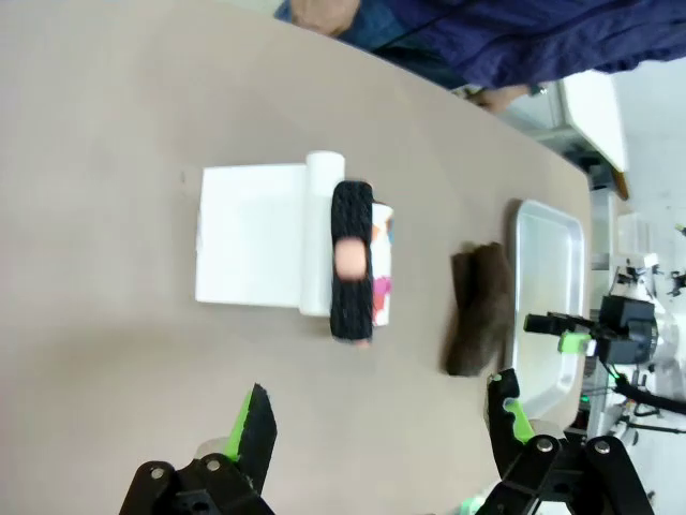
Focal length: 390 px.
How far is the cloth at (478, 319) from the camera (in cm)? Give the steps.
True span ≈ 16.7 cm
Edges: (473, 376), (487, 243)
Apparent span = √((487 - 473)² + (376 - 243)²) = 134 px
Depth = focal length × true span / apparent span = 390 × 16.7 / 134 = 48.6 cm
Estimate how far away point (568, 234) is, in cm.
66.0
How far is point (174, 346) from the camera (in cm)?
27.8
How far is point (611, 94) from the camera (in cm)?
115.2
